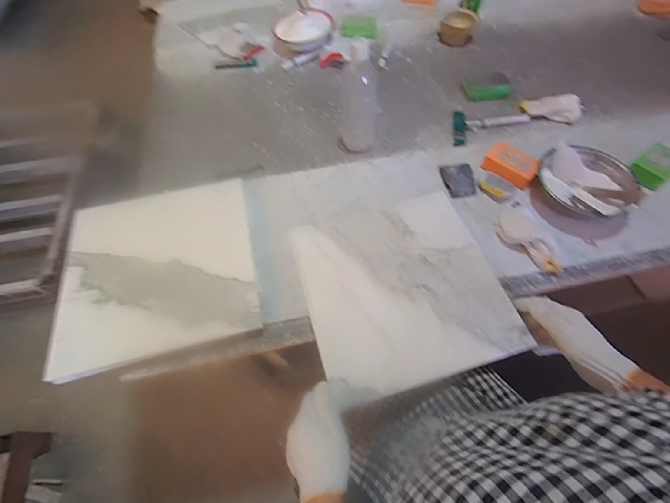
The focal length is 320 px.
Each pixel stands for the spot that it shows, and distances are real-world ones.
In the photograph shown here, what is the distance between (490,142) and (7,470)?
158.4 cm

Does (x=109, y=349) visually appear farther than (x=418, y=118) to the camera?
No

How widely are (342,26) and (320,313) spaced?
2.668 feet

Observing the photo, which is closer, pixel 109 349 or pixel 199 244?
pixel 109 349

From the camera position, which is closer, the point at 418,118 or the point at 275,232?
the point at 275,232

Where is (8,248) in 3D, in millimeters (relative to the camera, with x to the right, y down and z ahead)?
(-1381, -12, 1370)

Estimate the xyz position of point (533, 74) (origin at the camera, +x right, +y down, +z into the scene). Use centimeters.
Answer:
(49.3, -44.0, 80.7)

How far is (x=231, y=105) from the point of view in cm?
78.8

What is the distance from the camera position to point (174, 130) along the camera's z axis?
731 mm

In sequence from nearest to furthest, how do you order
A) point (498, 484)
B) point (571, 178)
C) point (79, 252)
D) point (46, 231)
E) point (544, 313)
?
point (498, 484)
point (544, 313)
point (79, 252)
point (571, 178)
point (46, 231)

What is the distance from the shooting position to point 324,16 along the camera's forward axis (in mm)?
884

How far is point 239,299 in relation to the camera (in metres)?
0.495

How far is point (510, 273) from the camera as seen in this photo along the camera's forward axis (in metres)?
0.539

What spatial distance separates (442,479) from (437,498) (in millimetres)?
15

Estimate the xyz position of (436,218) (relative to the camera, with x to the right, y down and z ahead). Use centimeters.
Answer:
(18.2, -5.9, 58.2)

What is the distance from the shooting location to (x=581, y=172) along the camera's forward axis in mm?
598

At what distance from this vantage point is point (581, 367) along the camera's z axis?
417 millimetres

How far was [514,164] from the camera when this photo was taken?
2.029 ft

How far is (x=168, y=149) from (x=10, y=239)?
1156 mm

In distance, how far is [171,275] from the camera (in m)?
0.521

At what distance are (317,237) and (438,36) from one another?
2.427 ft

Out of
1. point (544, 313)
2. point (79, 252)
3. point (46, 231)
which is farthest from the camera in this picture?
point (46, 231)

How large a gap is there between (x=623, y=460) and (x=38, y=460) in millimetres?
1513
